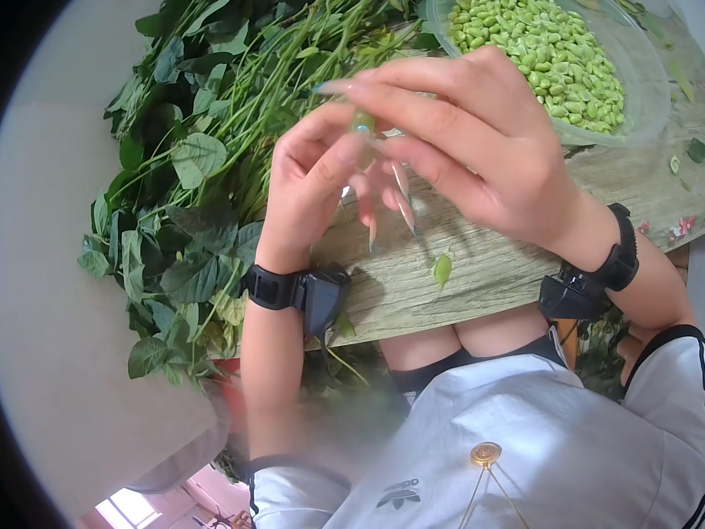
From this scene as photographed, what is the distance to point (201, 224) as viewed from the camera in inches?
10.49

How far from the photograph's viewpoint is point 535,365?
33.0cm

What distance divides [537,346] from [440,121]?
1.386ft

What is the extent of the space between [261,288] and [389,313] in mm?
123

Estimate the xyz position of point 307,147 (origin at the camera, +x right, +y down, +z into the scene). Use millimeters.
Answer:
(-32, -77, 166)

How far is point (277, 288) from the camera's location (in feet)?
0.742

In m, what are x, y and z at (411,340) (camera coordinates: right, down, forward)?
(0.093, 0.124, 0.418)

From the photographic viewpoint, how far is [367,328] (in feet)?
0.886

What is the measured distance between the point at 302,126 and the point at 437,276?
16.9 centimetres

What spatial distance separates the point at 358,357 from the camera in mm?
947

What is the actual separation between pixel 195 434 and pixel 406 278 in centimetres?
57.8

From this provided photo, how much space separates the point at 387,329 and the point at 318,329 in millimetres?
68

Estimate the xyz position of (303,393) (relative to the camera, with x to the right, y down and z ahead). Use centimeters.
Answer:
(-20.2, 49.5, 95.4)

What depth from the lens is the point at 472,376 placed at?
1.168 feet

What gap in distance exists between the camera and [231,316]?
1.031ft

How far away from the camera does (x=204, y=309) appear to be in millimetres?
329

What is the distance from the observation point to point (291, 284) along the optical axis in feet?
0.777
